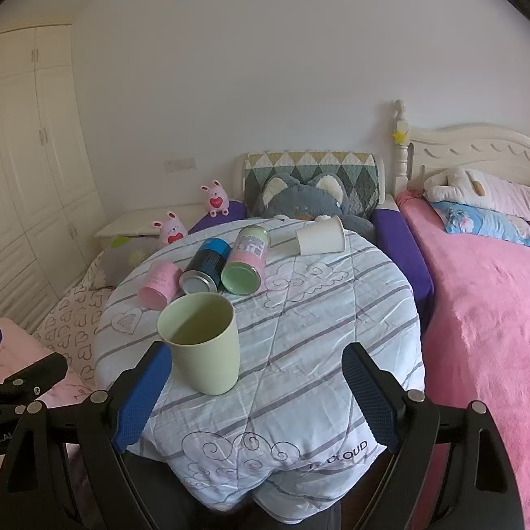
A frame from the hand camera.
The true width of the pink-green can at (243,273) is 5.9 cm.
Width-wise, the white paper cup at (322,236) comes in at 6.0 cm.
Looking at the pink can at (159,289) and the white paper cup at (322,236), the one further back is the white paper cup.
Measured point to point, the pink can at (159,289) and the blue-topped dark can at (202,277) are 7.3 cm apart.
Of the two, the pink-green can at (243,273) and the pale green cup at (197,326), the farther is the pink-green can.
